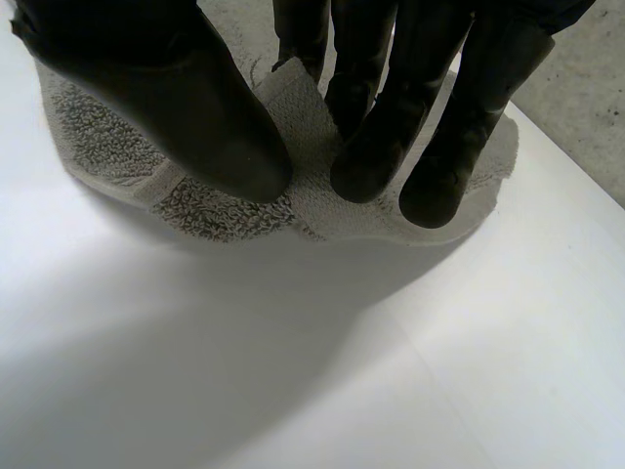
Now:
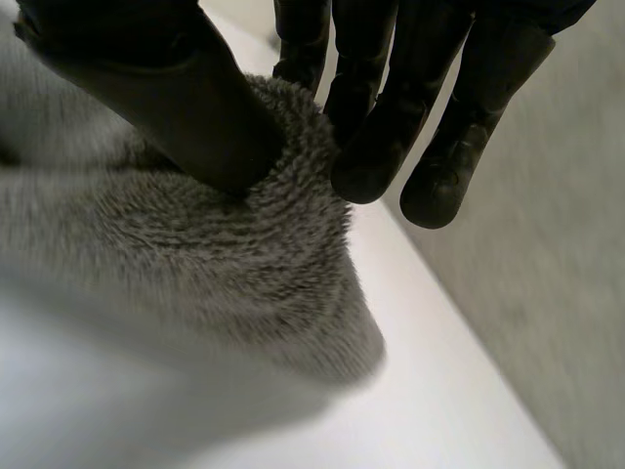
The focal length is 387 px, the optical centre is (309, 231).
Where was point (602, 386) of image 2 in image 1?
out of view
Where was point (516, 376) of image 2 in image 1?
[613, 182]
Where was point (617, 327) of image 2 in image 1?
out of view
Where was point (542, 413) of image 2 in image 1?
out of view
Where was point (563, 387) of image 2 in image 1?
out of view
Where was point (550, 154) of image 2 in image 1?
out of view
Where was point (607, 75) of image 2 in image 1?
out of view
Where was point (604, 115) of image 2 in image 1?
out of view
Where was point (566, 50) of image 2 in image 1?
out of view
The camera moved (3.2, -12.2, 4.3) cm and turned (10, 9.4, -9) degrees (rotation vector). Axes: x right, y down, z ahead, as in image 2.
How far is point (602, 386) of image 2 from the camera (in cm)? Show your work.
Match in image 1: out of view, so can't triangulate
Depth: about 50.2 cm
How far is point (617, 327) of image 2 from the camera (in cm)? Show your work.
Match in image 1: out of view, so can't triangulate
Depth: about 49.5 cm
